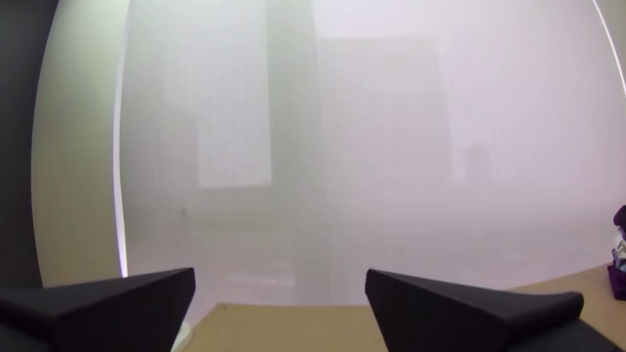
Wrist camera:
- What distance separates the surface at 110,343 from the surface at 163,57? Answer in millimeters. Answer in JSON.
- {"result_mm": 884}
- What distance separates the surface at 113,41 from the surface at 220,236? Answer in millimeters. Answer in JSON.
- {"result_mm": 772}
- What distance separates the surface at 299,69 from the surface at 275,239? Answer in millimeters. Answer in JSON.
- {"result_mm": 425}
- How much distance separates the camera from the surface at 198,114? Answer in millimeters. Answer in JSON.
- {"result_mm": 714}
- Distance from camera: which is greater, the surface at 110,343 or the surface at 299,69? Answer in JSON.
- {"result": "surface at 299,69"}
